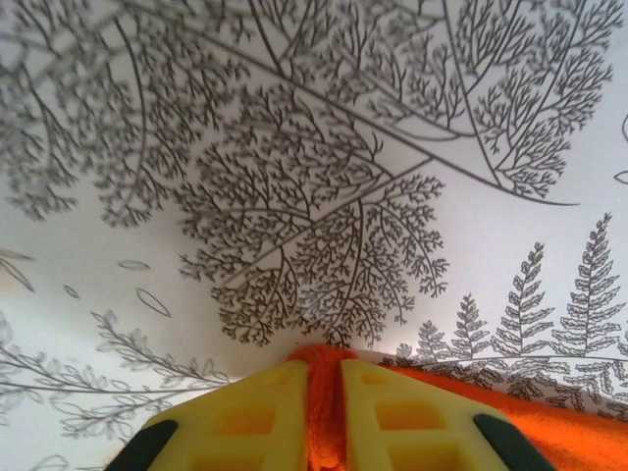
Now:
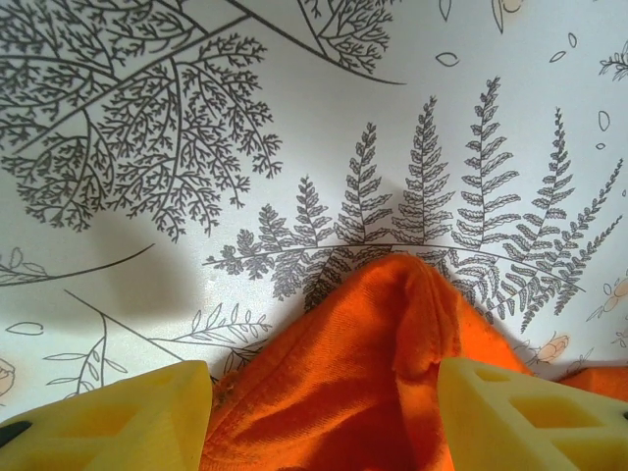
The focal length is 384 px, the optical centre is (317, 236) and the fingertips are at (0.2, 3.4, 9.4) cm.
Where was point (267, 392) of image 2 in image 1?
out of view
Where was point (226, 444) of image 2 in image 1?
out of view
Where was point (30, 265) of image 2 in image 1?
[217, 373]
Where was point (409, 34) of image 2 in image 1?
[587, 159]
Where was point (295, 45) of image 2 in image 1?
[472, 179]
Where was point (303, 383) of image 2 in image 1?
out of view
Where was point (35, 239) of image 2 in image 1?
[225, 353]
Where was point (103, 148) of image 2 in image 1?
[291, 277]
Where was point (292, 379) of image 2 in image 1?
out of view
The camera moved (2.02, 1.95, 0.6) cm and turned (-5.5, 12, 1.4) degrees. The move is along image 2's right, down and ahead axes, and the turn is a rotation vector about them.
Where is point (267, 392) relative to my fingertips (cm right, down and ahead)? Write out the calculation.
In image 1: out of view, so can't triangulate
Depth by eye ≈ 11.0 cm
Right of the camera = (x - centre x) * depth / focal length = (267 - 317) * 11.0 / 384 = -1.4 cm
Down from the camera = (y - centre y) * depth / focal length = (392 - 236) * 11.0 / 384 = 4.5 cm
Offset = (right, down, depth) - fingertips = (-1.4, 4.5, 11.0) - (0.2, 3.4, 9.4) = (-1.6, 1.1, 1.6) cm
Between the fingers? maybe
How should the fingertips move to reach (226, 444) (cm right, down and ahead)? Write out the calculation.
In image 1: out of view, so can't triangulate
Depth by eye ≈ 10.9 cm
Right of the camera = (x - centre x) * depth / focal length = (226 - 317) * 10.9 / 384 = -2.6 cm
Down from the camera = (y - centre y) * depth / focal length = (444 - 236) * 10.9 / 384 = 5.9 cm
Offset = (right, down, depth) - fingertips = (-2.6, 5.9, 10.9) - (0.2, 3.4, 9.4) = (-2.8, 2.5, 1.5) cm
Between the fingers? no
